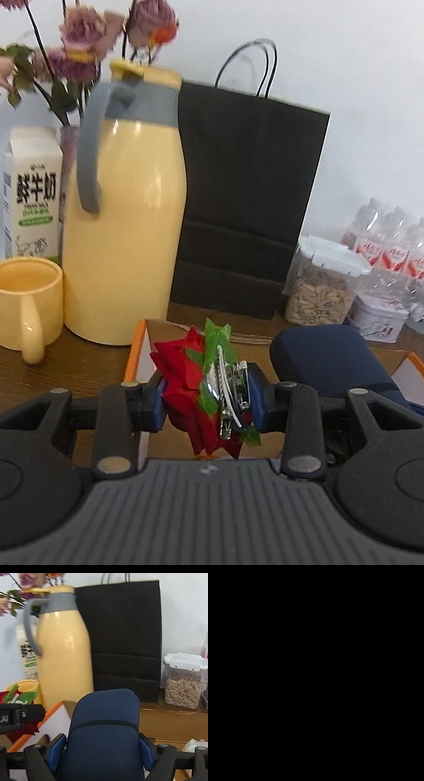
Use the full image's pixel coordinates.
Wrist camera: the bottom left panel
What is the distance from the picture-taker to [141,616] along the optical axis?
1.375 feet

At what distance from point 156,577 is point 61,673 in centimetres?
40.4

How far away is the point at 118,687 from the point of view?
49.9cm

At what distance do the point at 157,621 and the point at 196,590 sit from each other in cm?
20.4

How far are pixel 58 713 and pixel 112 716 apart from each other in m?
0.21

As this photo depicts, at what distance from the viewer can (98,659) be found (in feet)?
1.65

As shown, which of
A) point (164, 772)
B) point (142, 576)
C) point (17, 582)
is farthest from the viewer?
point (17, 582)

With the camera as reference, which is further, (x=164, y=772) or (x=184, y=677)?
(x=184, y=677)

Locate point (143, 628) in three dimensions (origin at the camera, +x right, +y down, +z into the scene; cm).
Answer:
(9.8, -12.4, 42.7)

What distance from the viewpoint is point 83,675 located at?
415 mm

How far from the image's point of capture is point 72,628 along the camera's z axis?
37.6 cm

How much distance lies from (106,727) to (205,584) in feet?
1.76

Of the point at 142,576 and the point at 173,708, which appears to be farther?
the point at 142,576

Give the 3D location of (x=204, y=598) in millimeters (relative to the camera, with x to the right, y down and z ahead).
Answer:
(305, -249, 435)

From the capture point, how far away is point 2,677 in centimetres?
83.9

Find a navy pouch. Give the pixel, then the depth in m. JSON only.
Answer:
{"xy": [103, 732], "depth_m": 0.118}

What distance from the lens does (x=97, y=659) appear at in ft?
1.66

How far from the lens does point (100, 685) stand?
0.52 meters
